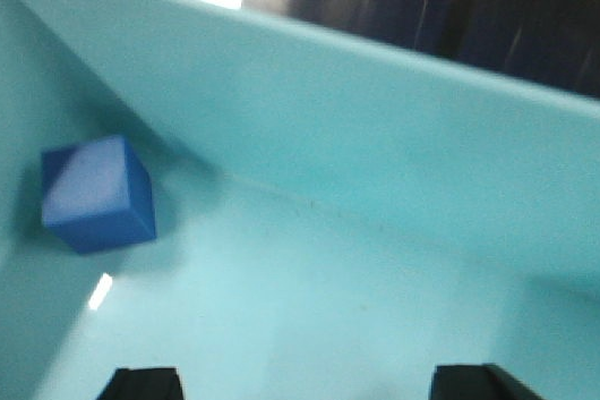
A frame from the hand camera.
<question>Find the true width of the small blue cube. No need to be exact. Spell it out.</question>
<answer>Five centimetres.</answer>
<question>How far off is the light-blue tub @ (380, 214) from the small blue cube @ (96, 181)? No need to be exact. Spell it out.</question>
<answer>Twelve centimetres.</answer>
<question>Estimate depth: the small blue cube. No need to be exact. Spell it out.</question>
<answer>Twenty-three centimetres.</answer>
